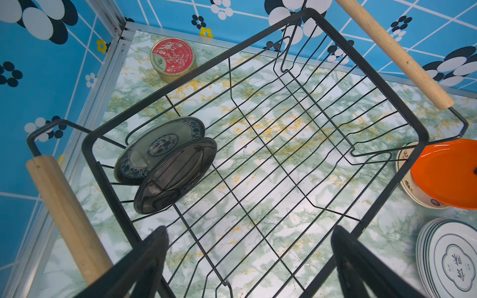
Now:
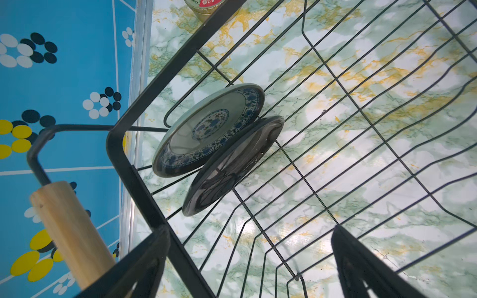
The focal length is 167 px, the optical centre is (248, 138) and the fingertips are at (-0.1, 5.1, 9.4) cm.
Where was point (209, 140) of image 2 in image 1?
[160, 159]
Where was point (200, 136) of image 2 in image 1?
[153, 152]
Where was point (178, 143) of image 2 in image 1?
[136, 155]
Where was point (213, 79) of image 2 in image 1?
[166, 118]
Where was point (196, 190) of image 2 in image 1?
[145, 186]
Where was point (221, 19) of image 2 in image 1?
[181, 82]
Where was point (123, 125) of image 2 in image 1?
[98, 133]
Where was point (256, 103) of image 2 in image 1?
[198, 135]
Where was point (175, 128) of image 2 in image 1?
[138, 138]
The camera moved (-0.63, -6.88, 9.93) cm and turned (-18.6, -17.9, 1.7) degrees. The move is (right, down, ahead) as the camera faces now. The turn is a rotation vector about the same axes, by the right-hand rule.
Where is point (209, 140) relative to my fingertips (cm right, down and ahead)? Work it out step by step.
Same point in image 1: (160, 159)
Lens distortion: small
With the camera's turn undone = (160, 159) rotated by (18.6, 17.9, -1.7) degrees = (219, 106)
Disparity in y = 106 - 140 = -34 px
Pixels from centre = 106 - 138 = -32 px
Depth = (focal length * move down - pixels from centre * move ahead) / disparity = (167 * (-6.88) - (-32) * 9.93) / (-34) = (-1148.96 - (-317.76)) / (-34) = -831.2 / (-34) = 24.4 cm
Right of the camera = (x - centre x) * depth / focal length = (209 - 248) * 24.4 / 167 = -5.7 cm
Down from the camera = (y - centre y) * depth / focal length = (140 - 138) * 24.4 / 167 = 0.3 cm
From the fingertips = (right, down, depth) - fingertips = (-5.7, 0.3, 24.4) - (-0.1, 5.1, 9.4) = (-5.6, -4.8, 15.0) cm
Would the fingertips close on that exact spot? no
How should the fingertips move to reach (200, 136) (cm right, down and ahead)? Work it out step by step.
Same point in image 1: (153, 152)
Lens distortion: small
With the camera's turn undone = (153, 152) rotated by (18.6, 17.9, -1.7) degrees = (212, 100)
Disparity in y = 100 - 136 = -36 px
Pixels from centre = 100 - 138 = -38 px
Depth = (focal length * move down - pixels from centre * move ahead) / disparity = (167 * (-6.88) - (-38) * 9.93) / (-36) = (-1148.96 - (-377.34)) / (-36) = -771.62 / (-36) = 21.4 cm
Right of the camera = (x - centre x) * depth / focal length = (200 - 248) * 21.4 / 167 = -6.2 cm
Down from the camera = (y - centre y) * depth / focal length = (136 - 138) * 21.4 / 167 = -0.3 cm
From the fingertips = (right, down, depth) - fingertips = (-6.2, -0.3, 21.4) - (-0.1, 5.1, 9.4) = (-6.1, -5.4, 12.0) cm
Would the fingertips close on that exact spot? no
